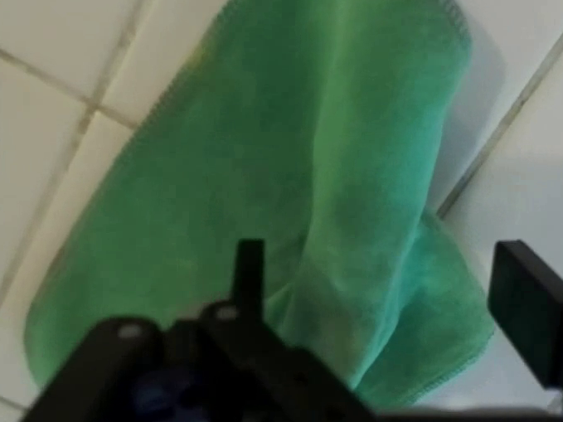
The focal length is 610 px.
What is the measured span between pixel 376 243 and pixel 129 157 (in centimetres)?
8.0

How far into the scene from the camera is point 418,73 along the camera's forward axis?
0.484 feet

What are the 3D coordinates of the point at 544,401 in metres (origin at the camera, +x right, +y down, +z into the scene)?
(0.097, 0.070, 0.226)

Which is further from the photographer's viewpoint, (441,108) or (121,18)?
(121,18)

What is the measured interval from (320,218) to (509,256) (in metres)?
0.049

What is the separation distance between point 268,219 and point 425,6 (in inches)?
3.17

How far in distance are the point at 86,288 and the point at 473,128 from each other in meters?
0.134

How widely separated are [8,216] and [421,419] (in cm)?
15.0

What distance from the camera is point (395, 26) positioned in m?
0.146

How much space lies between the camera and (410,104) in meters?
0.149

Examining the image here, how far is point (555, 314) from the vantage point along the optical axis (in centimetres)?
13.0

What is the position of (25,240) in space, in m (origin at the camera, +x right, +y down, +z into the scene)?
(-0.083, 0.009, 0.196)

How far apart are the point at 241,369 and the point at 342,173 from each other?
7.0 cm

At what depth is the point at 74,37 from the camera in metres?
0.176

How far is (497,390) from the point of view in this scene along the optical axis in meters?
0.224

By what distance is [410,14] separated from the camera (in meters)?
0.145

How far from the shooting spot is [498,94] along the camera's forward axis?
0.612ft

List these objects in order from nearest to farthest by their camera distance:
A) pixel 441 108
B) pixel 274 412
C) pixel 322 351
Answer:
pixel 274 412, pixel 441 108, pixel 322 351

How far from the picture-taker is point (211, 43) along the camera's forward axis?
17.5cm

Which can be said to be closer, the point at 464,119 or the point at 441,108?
the point at 441,108

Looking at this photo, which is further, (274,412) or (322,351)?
(322,351)

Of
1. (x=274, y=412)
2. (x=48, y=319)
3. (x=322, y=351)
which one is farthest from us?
(x=48, y=319)

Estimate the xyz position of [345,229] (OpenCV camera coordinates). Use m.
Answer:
(0.017, 0.005, 0.160)
